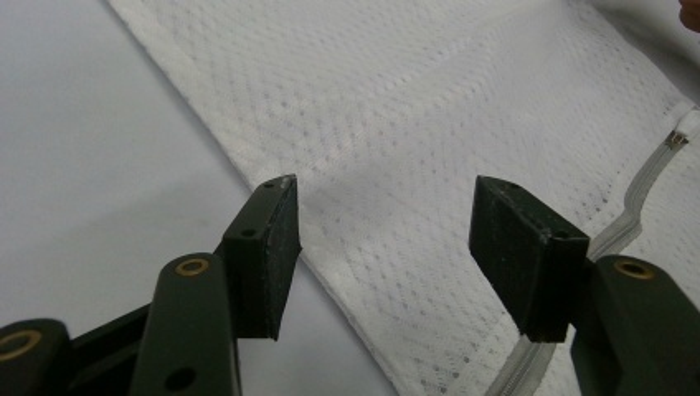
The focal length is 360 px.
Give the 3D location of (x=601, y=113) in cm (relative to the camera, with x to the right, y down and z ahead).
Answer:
(16.2, -5.4, 22.7)

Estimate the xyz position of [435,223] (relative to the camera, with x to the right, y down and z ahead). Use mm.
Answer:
(38, 11, 155)

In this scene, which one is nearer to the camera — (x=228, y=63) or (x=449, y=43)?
(x=228, y=63)

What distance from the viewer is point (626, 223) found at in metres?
0.194

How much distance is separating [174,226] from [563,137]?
0.679 ft

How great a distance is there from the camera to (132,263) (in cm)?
11.5

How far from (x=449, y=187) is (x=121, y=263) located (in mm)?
132

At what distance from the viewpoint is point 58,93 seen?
127 mm

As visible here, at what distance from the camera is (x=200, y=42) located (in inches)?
6.00

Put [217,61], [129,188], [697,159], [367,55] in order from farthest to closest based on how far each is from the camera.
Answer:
[697,159] > [367,55] > [217,61] > [129,188]

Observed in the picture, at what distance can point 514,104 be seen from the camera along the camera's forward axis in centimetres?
20.2

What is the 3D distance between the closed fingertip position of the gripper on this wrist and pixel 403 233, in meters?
0.039

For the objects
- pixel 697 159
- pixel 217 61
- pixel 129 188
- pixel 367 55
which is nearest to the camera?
pixel 129 188

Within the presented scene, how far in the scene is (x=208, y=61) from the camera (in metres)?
0.150

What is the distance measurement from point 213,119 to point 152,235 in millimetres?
50

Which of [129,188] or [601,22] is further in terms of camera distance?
[601,22]

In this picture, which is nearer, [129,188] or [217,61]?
[129,188]

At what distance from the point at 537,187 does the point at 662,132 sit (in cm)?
13.6

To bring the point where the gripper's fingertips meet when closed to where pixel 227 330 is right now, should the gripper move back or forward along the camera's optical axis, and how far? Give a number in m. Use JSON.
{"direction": "back", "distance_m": 0.058}

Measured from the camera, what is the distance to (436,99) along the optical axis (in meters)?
0.183

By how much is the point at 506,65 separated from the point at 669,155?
129mm

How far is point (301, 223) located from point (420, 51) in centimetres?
11.9

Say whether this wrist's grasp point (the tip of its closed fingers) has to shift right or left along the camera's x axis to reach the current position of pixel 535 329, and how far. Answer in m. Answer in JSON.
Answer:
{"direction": "right", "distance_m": 0.030}

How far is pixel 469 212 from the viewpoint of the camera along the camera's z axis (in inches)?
6.44

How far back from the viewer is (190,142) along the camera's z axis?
135 millimetres

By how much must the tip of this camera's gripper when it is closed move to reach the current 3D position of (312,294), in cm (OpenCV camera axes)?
(-2.3, 2.8, 1.5)

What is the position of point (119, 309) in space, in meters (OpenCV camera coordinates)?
(-0.070, 0.034, 0.109)
